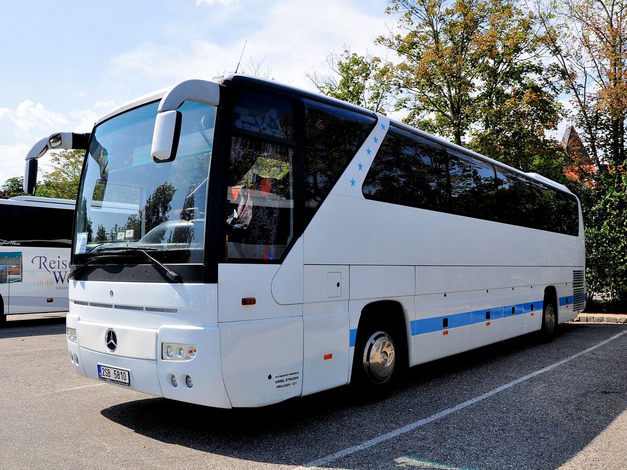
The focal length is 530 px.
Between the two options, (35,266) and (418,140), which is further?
(35,266)

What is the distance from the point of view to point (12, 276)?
13581 millimetres

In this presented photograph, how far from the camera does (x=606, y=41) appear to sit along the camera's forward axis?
16.8m

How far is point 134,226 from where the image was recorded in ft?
16.5

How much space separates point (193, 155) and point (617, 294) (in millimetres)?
15219

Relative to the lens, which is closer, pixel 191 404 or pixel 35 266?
pixel 191 404

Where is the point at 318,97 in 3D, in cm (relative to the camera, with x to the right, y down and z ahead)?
(6, -147, 572)

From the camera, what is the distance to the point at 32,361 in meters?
8.91

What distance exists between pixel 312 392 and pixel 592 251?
1405cm

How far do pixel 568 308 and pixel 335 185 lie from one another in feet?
30.3

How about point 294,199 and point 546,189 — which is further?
point 546,189

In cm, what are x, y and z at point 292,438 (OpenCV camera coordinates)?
(-19, 189, 496)

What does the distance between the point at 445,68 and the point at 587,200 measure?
628 cm

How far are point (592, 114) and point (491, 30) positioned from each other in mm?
4264

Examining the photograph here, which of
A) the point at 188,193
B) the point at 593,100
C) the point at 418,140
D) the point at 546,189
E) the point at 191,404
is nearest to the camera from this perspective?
the point at 188,193

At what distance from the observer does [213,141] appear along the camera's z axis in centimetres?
462

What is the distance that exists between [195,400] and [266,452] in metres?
0.77

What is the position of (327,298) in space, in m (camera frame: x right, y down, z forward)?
(0.14, 0.64, 5.43)

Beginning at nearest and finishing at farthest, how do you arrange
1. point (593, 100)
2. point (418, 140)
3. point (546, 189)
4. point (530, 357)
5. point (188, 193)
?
point (188, 193), point (418, 140), point (530, 357), point (546, 189), point (593, 100)

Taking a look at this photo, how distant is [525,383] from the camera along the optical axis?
287 inches

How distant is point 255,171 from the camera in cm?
487

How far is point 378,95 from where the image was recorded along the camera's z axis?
67.8ft

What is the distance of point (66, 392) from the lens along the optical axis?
266 inches
